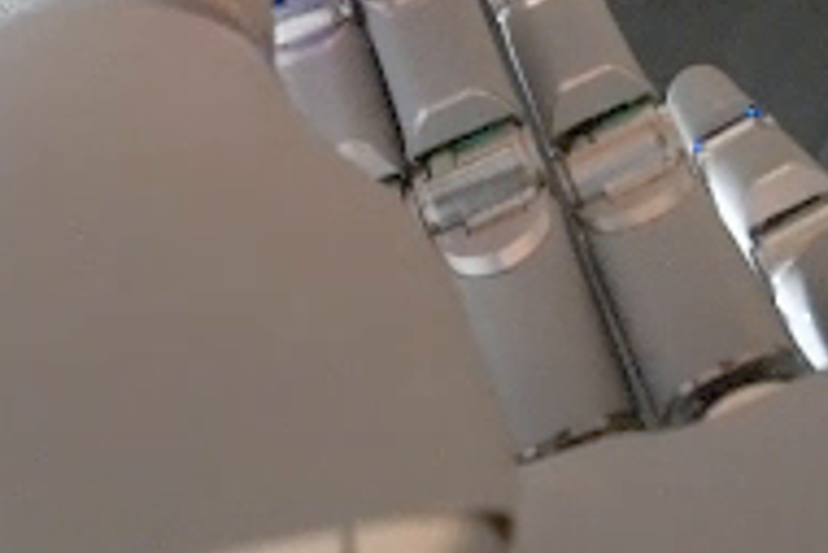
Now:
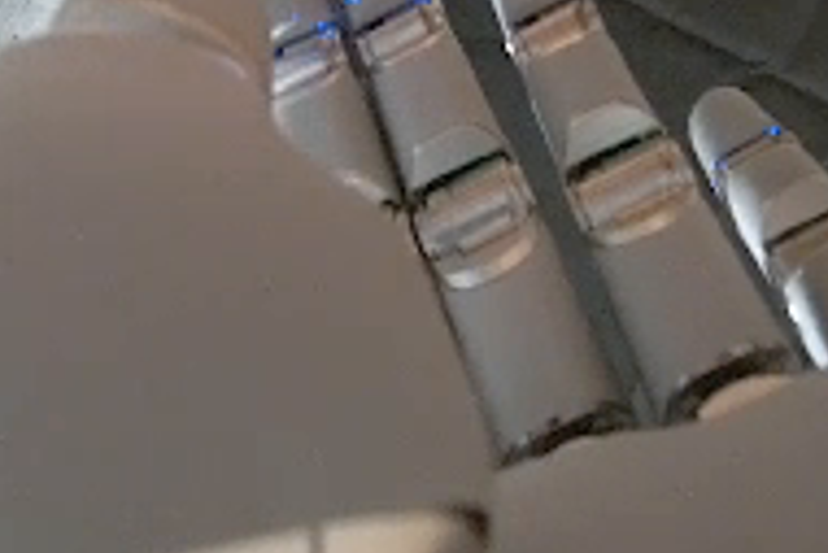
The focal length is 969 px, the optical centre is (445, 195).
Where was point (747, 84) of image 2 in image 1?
out of view
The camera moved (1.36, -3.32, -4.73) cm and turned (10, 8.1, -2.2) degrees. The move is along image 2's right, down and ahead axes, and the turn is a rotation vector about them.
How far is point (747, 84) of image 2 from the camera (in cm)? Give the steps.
Match in image 1: out of view, so can't triangulate
Depth by eye ≈ 65.9 cm
